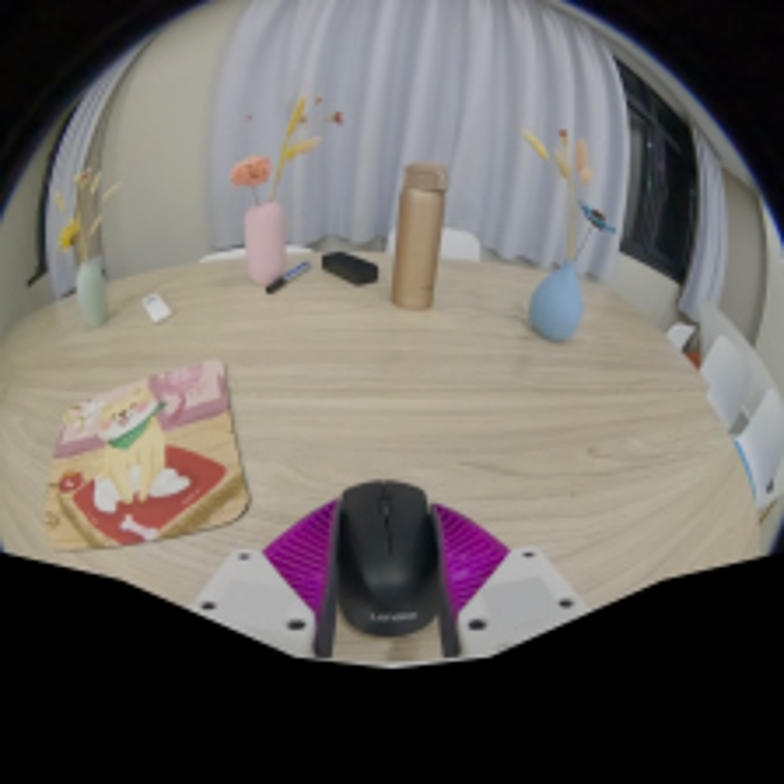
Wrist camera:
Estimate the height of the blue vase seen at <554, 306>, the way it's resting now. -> The blue vase seen at <554, 306> rises 10.3 centimetres from the work surface.
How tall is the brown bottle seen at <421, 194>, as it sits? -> In this pose, the height of the brown bottle seen at <421, 194> is 20.5 centimetres.
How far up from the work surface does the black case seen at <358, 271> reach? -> The black case seen at <358, 271> stands 3.3 centimetres high.
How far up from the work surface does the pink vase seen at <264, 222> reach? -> The pink vase seen at <264, 222> stands 13.8 centimetres high.
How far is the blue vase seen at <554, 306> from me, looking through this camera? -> The estimated depth of the blue vase seen at <554, 306> from the camera is 38.2 centimetres.
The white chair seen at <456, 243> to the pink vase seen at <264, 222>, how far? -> The vector from the white chair seen at <456, 243> to the pink vase seen at <264, 222> has a length of 80.2 centimetres.
